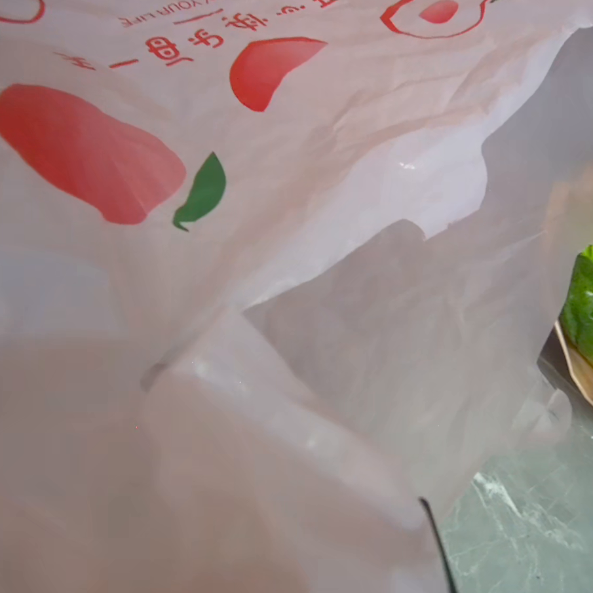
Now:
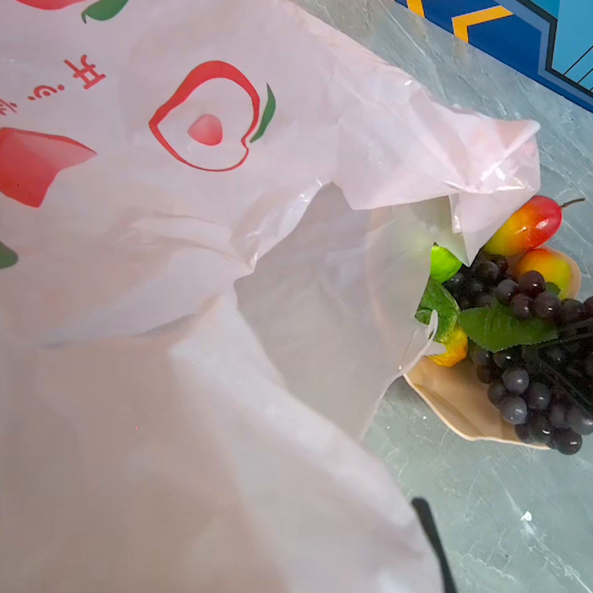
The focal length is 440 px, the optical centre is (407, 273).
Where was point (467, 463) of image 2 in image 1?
out of view
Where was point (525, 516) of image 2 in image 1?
out of view
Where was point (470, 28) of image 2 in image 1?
out of view
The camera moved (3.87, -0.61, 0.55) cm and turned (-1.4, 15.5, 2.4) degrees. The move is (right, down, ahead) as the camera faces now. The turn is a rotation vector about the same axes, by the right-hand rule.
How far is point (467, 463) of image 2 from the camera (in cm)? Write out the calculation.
Same point in image 1: out of view, so can't triangulate
Depth by eye ≈ 37.8 cm
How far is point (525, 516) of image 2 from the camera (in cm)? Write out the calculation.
Same point in image 1: out of view, so can't triangulate
Depth by eye ≈ 39.1 cm
